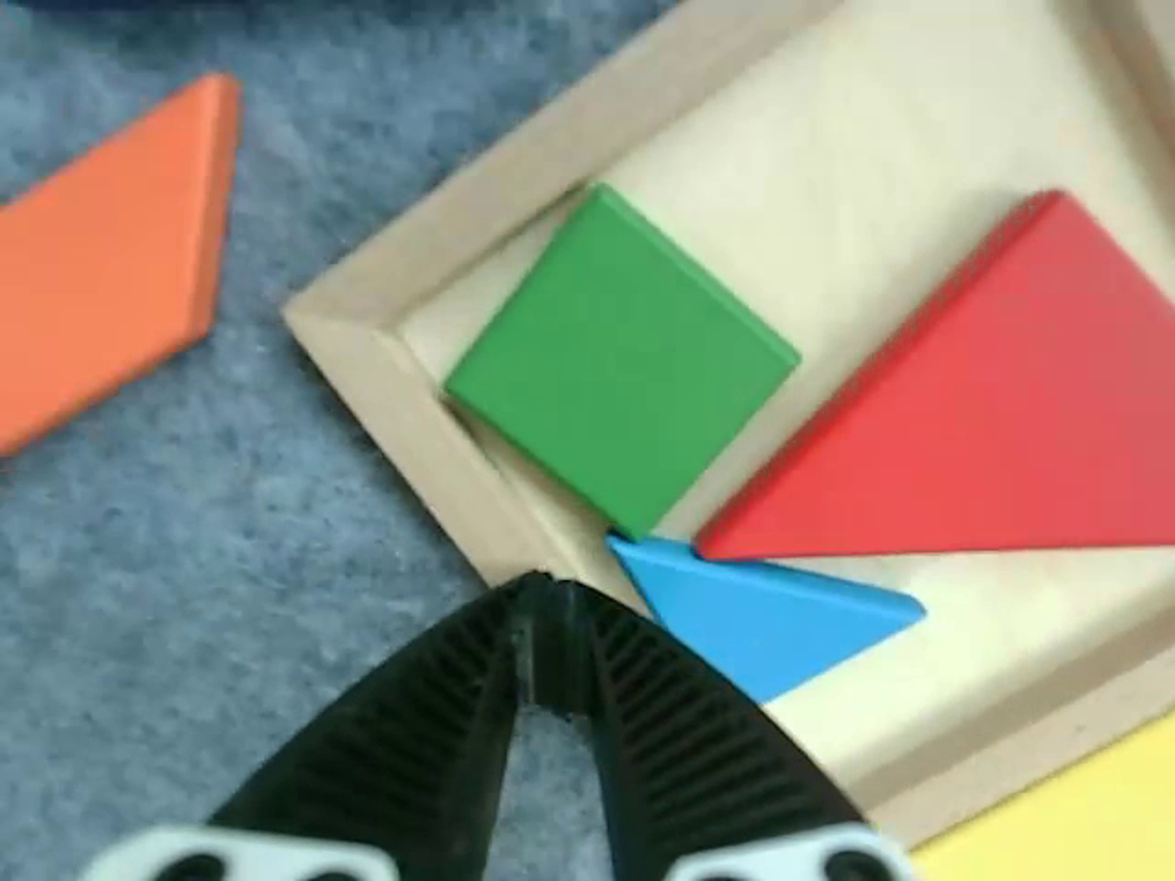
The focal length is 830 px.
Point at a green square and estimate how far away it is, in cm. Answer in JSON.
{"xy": [621, 360], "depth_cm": 11.3}
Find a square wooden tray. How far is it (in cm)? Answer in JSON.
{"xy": [397, 393], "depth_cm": 11.5}
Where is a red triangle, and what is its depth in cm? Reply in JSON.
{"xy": [983, 443], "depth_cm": 11.3}
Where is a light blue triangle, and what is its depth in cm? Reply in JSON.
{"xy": [762, 613], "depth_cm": 12.2}
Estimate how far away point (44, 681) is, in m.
0.132
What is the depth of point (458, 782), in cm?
8.4
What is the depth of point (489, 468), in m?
0.122
